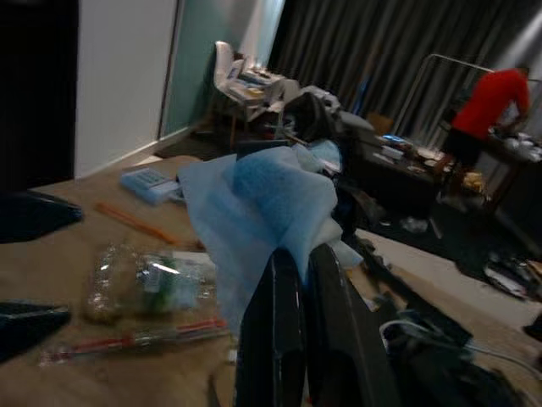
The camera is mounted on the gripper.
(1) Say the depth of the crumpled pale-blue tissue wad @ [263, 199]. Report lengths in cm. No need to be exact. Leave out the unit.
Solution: 12
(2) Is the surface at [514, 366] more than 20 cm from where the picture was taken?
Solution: Yes.
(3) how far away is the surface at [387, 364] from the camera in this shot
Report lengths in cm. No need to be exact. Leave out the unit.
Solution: 7
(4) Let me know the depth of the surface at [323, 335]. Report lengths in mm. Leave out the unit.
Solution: 66
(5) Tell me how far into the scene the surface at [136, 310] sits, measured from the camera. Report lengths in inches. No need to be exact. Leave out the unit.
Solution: 13
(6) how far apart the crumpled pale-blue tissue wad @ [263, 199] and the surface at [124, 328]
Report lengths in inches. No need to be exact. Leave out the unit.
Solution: 11
